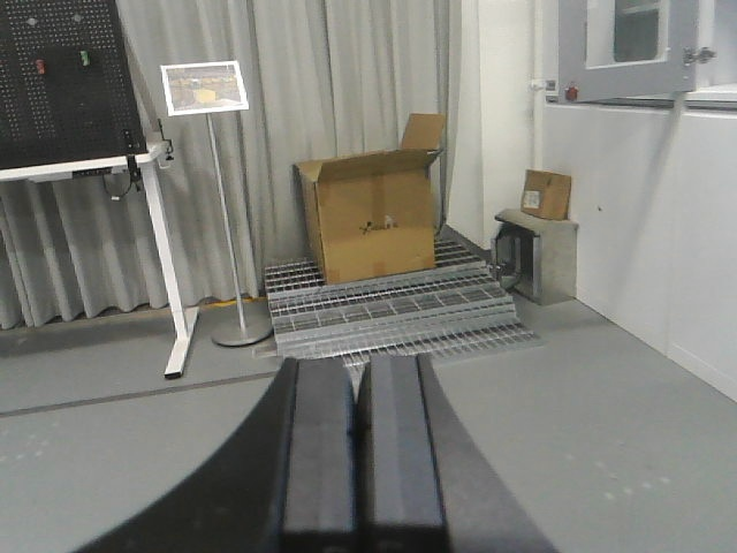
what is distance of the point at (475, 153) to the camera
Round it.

About 290 cm.

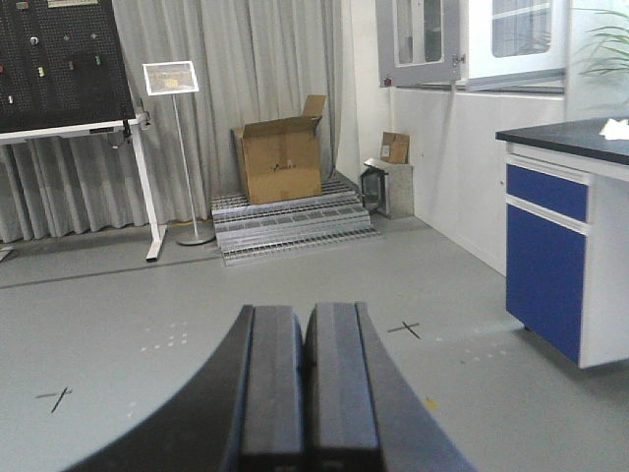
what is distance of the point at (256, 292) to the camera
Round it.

About 239 cm.

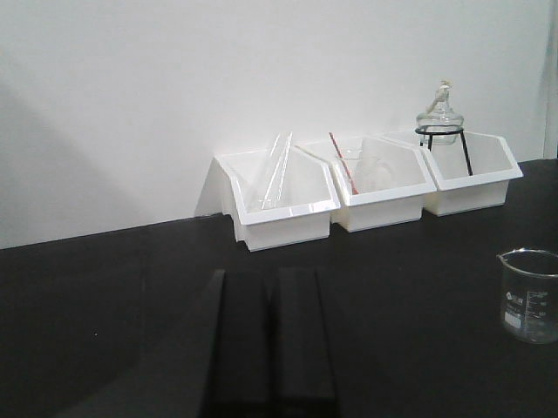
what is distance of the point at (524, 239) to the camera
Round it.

About 60 cm.

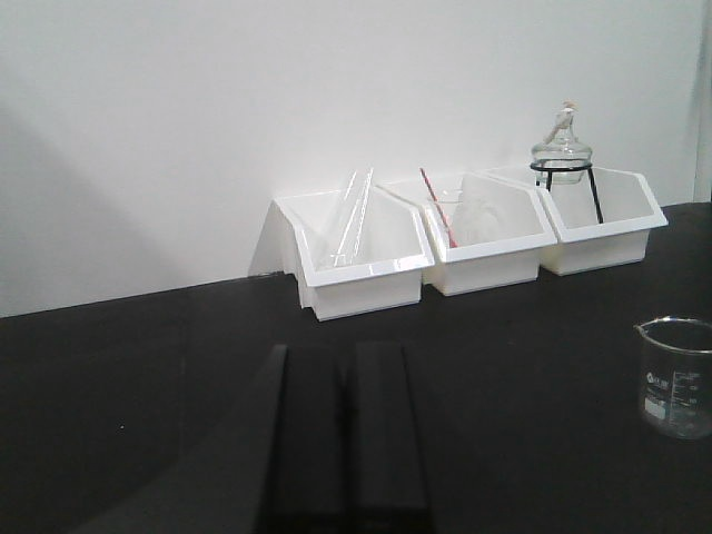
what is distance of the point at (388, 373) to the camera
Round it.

About 10 cm.

